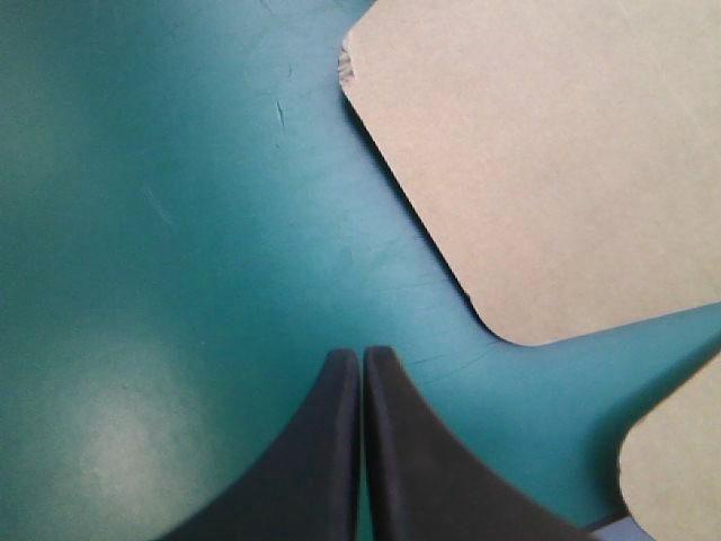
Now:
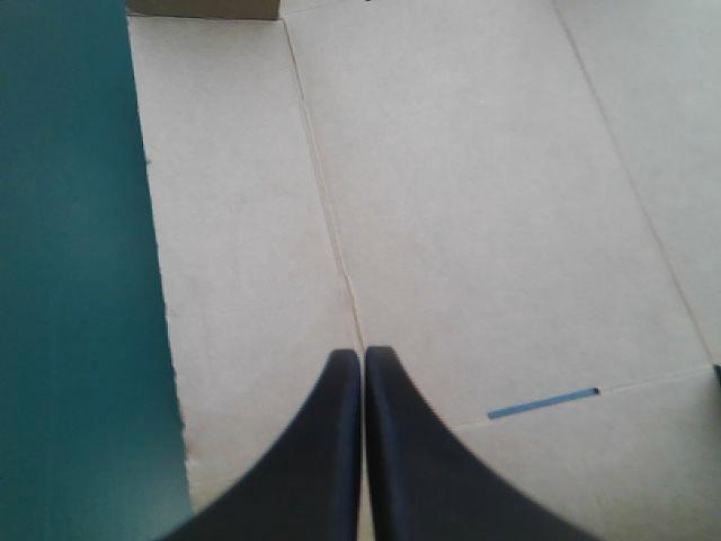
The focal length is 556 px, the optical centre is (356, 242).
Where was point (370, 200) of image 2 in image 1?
out of view
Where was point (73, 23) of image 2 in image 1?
out of view
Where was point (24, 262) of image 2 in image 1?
out of view
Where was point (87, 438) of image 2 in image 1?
out of view
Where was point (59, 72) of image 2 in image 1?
out of view
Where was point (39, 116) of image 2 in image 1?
out of view
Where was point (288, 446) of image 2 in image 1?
on the gripper
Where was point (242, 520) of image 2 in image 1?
on the gripper
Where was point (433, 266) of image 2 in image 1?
out of view
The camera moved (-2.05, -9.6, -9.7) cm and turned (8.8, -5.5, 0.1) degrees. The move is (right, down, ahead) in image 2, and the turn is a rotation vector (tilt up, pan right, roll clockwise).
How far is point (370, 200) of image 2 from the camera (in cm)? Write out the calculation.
Same point in image 1: out of view, so can't triangulate
Estimated depth ~ 33.0 cm
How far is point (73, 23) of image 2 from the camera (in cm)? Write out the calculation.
Same point in image 1: out of view, so can't triangulate
Estimated depth ~ 39.4 cm
